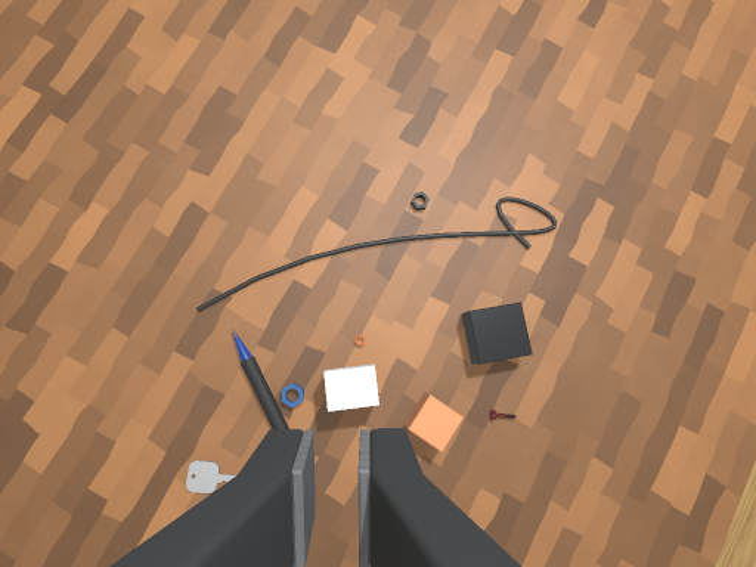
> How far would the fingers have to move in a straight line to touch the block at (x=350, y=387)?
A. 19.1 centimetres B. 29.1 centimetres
B. 29.1 centimetres
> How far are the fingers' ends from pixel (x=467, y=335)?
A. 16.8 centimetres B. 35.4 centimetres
B. 35.4 centimetres
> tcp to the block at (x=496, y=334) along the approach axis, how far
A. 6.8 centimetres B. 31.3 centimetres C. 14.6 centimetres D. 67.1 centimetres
B. 31.3 centimetres
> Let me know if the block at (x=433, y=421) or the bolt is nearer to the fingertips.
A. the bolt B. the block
B. the block
